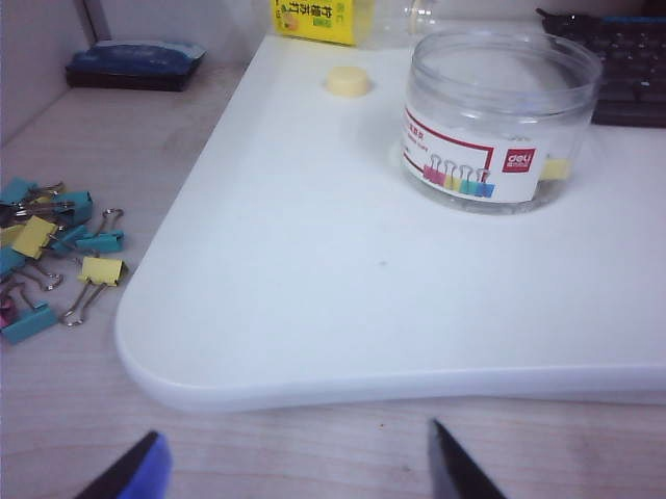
Under 80 cm from the camera, the yellow box located at <324, 19>?
=> yes
Under 40 cm from the camera, the surface at <534, 448>?
=> yes
Under 50 cm from the camera, the surface at <93, 262>?
=> yes
Under 10 cm from the camera, the surface at <523, 440>?
=> no
Under 46 cm from the camera, the surface at <83, 355>?
=> yes
Under 20 cm from the camera, the surface at <240, 181>?
=> no
which one closer to camera, the surface at <13, 389> or the surface at <604, 378>? Use a full sentence.
=> Comparing the surface at <13, 389> with the surface at <604, 378>, the nearer to the camera is the surface at <604, 378>.
